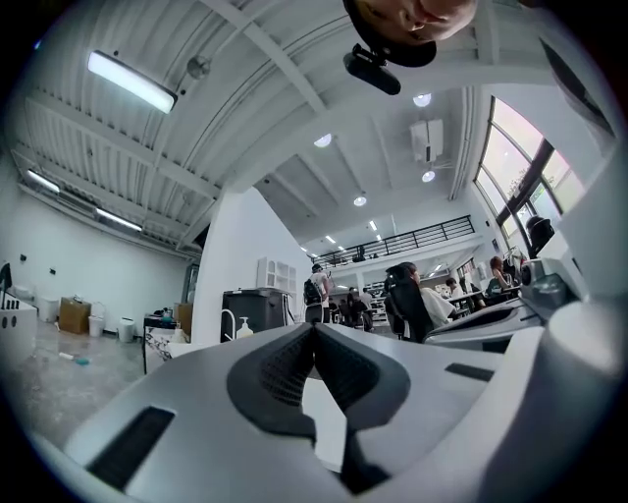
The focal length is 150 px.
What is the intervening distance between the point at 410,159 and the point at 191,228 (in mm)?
7493

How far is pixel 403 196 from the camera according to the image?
6.175m

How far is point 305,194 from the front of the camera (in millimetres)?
6760

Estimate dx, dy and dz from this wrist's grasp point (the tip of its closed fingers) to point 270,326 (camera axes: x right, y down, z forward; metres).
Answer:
(-0.405, 0.656, 1.164)

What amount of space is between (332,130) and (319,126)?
0.132 metres

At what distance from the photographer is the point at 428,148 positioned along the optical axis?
3.330 meters

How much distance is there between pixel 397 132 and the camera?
3.828 metres

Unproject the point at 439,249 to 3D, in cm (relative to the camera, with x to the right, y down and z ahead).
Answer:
(510.5, -8.4, 491.8)

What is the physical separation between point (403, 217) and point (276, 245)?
19.564ft

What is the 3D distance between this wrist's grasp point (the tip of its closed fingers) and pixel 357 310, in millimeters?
4579

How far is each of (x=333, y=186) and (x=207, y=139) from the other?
5838mm

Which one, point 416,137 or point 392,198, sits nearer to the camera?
point 416,137

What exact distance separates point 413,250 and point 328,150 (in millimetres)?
5114

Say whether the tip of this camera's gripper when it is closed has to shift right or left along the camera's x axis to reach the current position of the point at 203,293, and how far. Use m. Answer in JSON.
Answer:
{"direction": "left", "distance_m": 1.081}

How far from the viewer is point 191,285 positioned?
2388 millimetres

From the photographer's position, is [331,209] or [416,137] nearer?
[416,137]

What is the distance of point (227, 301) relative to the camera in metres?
1.396

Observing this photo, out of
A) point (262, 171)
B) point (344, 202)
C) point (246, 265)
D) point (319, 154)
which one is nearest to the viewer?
point (262, 171)

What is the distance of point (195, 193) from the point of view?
2.017 metres

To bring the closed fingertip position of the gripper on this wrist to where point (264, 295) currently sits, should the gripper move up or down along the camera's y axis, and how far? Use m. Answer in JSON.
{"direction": "down", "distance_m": 0.367}

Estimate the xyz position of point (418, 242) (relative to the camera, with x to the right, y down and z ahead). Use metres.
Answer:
(4.706, -0.399, 5.768)

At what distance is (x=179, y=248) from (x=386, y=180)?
8030 millimetres

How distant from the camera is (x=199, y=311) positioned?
1154 millimetres

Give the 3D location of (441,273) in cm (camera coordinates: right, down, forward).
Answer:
(688.2, 120.7, 643.7)

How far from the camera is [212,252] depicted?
1.409 meters

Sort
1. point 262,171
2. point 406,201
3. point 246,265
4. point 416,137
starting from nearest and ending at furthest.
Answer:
point 262,171 → point 246,265 → point 416,137 → point 406,201

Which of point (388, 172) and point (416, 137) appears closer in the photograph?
point (416, 137)
